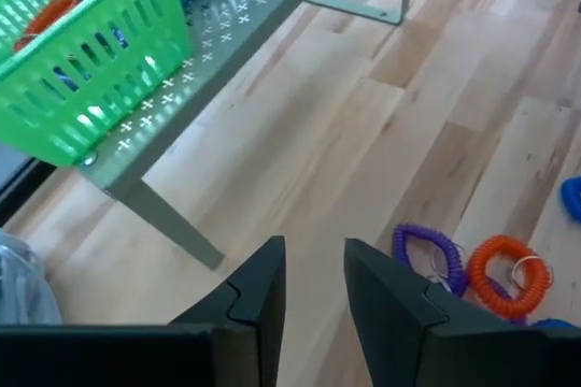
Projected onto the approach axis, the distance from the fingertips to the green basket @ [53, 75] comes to 5 cm.
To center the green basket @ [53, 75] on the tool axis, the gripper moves 10 cm left and 5 cm up.
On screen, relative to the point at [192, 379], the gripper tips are higher.
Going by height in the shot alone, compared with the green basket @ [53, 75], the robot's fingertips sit lower.
